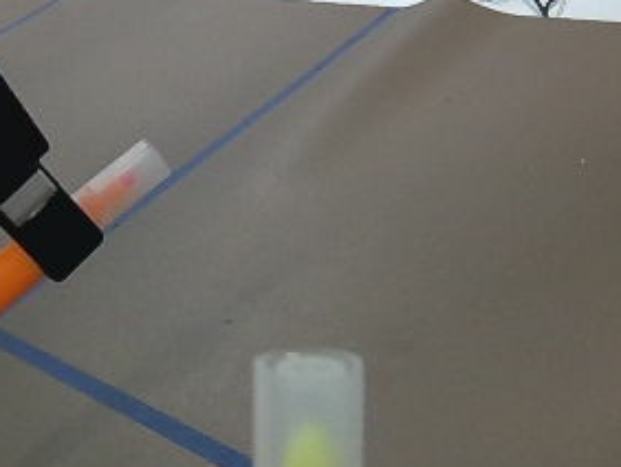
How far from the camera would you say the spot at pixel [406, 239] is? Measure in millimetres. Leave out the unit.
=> 525
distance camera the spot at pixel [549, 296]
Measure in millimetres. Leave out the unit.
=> 464
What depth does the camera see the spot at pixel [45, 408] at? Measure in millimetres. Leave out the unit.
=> 481
